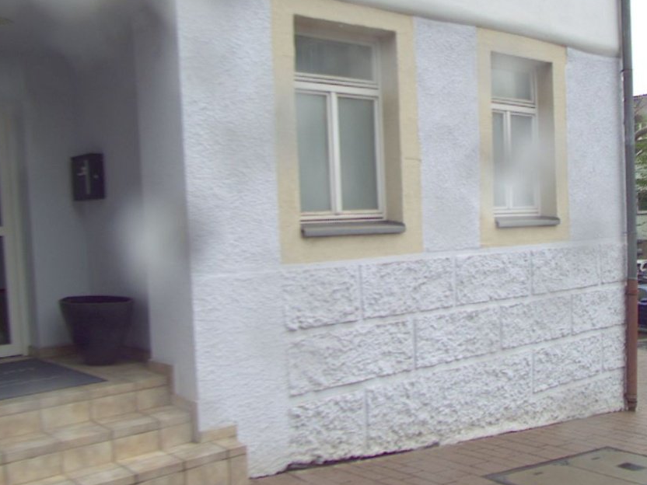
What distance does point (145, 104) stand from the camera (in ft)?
17.4

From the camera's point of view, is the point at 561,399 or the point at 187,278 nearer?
the point at 187,278

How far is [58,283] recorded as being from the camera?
6.40 meters

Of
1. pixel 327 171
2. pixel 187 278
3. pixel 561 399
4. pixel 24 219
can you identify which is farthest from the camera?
pixel 561 399

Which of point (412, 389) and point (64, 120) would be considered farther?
point (64, 120)

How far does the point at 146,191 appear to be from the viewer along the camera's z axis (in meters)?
5.36

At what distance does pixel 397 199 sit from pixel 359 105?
783 millimetres

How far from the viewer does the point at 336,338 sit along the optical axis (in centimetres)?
561

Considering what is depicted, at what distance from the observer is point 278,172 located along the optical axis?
5.35m

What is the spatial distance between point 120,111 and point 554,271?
4.15 m

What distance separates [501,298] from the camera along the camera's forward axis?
6831 mm

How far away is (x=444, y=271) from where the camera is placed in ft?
20.8

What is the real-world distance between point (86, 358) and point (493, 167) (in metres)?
3.67

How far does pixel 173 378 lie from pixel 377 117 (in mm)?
2514

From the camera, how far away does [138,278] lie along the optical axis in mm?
5790

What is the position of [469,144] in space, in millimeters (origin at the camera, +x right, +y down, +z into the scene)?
(1244, -808, 6569)

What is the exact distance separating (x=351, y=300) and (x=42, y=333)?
256cm

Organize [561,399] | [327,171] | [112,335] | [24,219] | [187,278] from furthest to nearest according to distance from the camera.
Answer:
[561,399] > [24,219] > [327,171] > [112,335] > [187,278]

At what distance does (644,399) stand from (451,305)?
425cm

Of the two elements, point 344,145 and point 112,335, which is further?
point 344,145

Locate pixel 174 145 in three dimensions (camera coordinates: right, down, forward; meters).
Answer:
(-0.94, -0.59, 4.99)

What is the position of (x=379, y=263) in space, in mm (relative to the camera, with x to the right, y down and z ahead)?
(428, 156, 5888)

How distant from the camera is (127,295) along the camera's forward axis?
19.8ft
